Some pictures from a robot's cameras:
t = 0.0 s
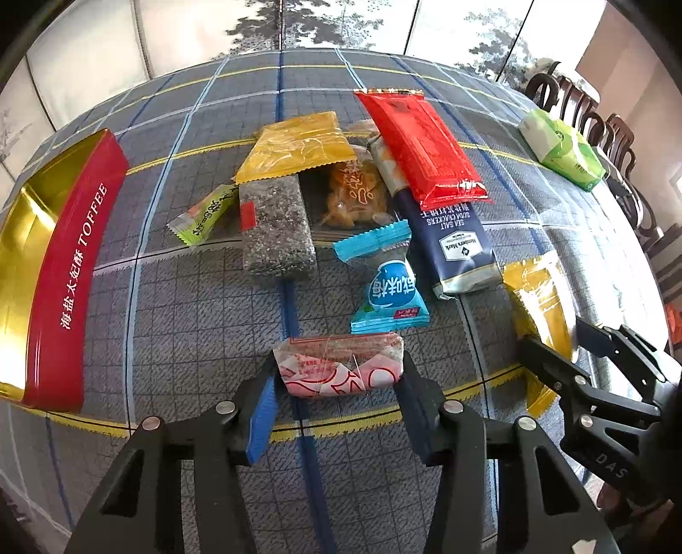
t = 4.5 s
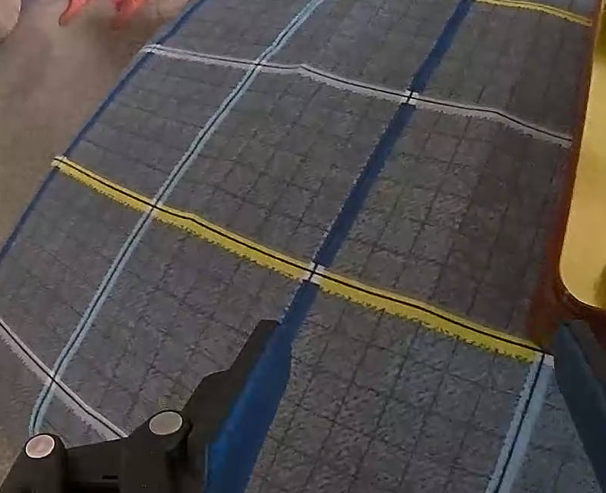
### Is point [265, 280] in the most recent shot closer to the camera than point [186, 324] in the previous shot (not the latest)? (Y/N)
N

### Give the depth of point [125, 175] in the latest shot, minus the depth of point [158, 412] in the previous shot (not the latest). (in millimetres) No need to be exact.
161

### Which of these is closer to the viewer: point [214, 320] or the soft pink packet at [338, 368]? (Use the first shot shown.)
soft pink packet at [338, 368]

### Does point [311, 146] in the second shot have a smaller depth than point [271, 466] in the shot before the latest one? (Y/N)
N

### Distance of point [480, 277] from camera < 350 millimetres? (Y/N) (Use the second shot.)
Y

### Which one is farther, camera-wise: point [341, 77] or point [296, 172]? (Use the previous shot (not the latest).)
point [341, 77]

